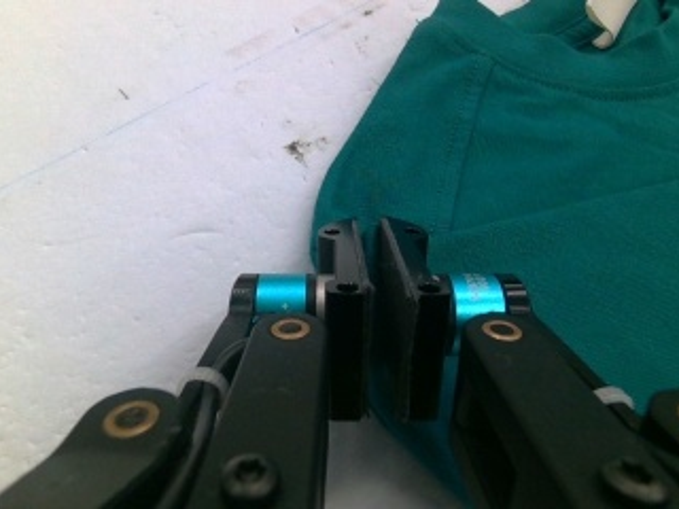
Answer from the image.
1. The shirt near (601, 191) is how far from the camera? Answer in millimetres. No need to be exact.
125
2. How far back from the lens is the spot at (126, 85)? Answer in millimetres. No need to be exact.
144
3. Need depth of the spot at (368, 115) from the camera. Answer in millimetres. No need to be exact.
137
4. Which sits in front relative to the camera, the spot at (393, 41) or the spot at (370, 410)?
spot at (370, 410)
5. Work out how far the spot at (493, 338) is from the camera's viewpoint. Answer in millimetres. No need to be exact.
72
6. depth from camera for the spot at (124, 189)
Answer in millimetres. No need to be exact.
124
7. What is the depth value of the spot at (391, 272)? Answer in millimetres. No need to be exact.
91
